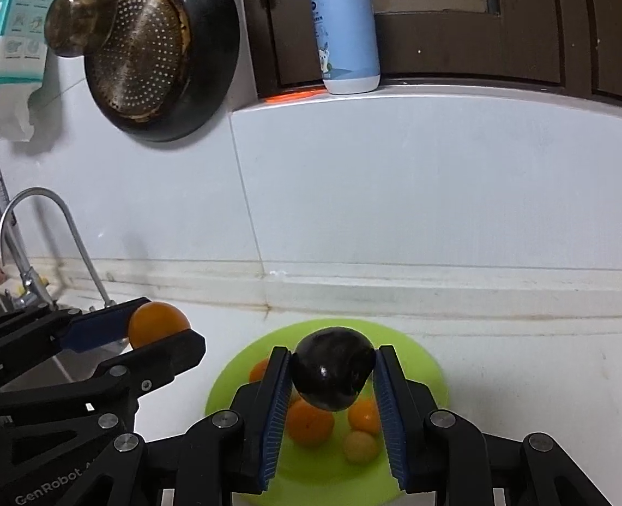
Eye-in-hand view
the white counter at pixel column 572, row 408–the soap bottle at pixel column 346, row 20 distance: 417 millimetres
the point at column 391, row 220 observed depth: 341 millimetres
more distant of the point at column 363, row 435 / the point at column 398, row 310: the point at column 398, row 310
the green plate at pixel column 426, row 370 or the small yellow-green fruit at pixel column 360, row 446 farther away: the green plate
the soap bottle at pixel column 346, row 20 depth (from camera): 254 millimetres
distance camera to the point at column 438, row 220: 325 millimetres
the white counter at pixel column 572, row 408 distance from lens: 217 millimetres
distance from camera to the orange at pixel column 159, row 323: 145 millimetres
